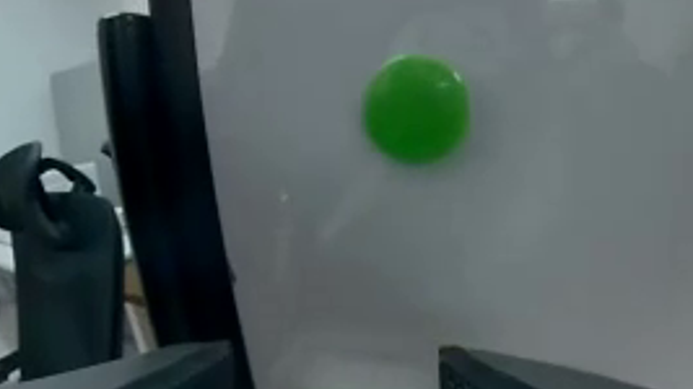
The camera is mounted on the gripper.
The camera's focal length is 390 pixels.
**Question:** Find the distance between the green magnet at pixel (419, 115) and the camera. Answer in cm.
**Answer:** That's 10.1 centimetres.

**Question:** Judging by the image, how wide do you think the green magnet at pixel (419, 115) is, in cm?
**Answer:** I'd put it at 2.9 centimetres.

